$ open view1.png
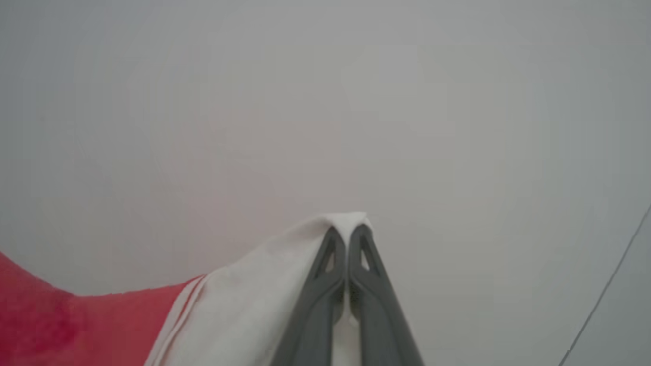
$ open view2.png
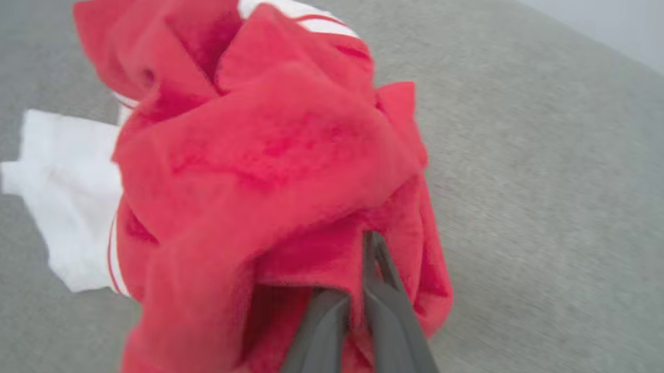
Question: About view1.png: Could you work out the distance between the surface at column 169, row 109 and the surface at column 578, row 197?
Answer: Roughly 51.9 cm.

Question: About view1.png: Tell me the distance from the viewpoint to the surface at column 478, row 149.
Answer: Roughly 35.1 cm.

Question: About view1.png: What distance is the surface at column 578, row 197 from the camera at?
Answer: Roughly 34.1 cm.

